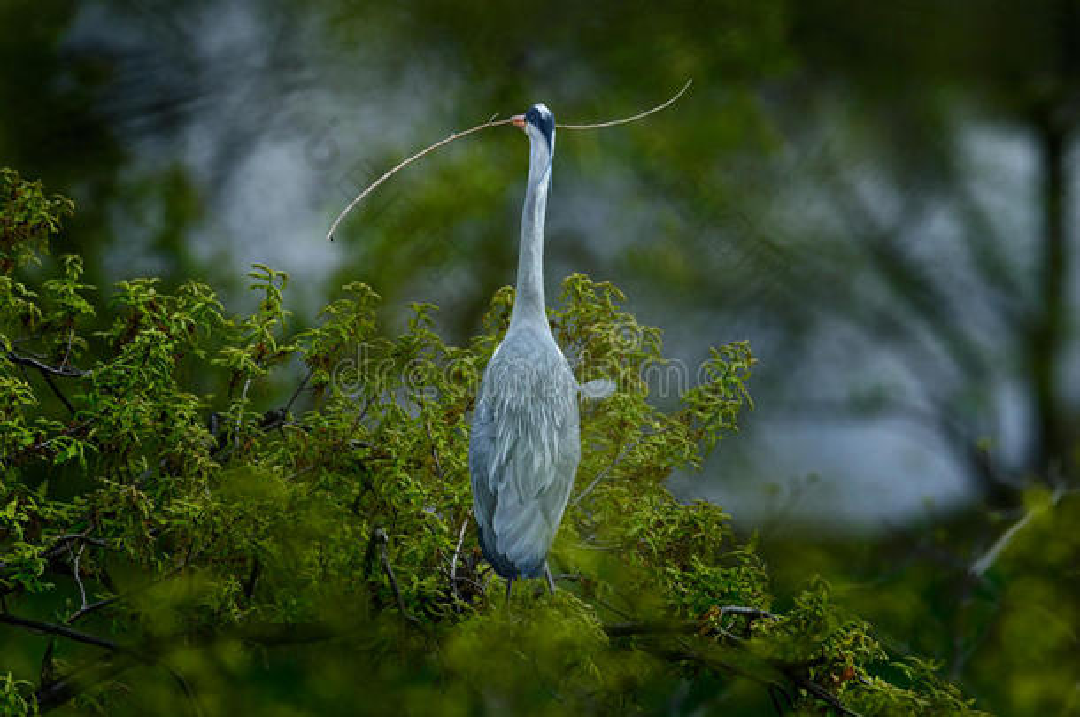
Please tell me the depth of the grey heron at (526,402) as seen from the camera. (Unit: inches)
96.9 in
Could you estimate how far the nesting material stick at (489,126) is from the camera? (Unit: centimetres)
269.7 cm
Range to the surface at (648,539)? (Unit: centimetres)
270.6 cm
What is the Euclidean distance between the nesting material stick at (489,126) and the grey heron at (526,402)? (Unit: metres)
0.541 m
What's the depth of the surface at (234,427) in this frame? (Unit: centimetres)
266.8 cm
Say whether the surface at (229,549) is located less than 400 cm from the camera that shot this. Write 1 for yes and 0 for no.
1
